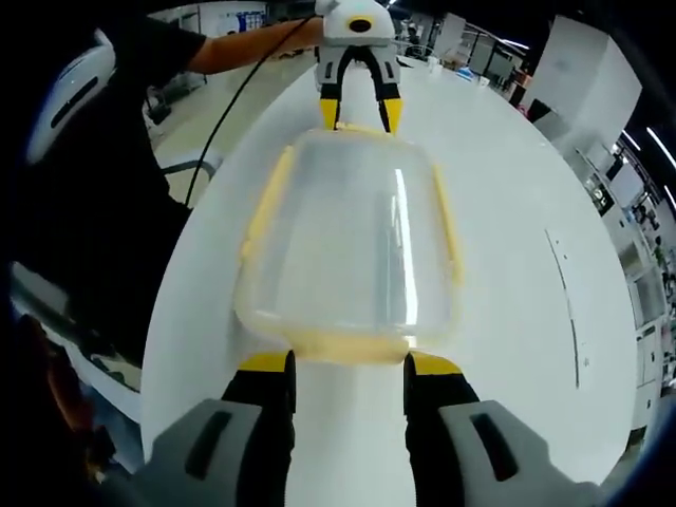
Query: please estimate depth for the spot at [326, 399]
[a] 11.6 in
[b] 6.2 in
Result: [b] 6.2 in
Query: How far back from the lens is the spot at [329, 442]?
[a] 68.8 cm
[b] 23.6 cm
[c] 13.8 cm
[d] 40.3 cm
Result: [c] 13.8 cm
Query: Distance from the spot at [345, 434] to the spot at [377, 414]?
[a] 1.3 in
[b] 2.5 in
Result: [a] 1.3 in
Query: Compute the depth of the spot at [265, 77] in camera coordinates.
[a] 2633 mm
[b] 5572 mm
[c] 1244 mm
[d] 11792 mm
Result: [a] 2633 mm
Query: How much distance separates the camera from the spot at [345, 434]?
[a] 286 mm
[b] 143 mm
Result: [b] 143 mm
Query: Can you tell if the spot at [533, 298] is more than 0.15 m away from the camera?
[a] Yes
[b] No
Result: [a] Yes
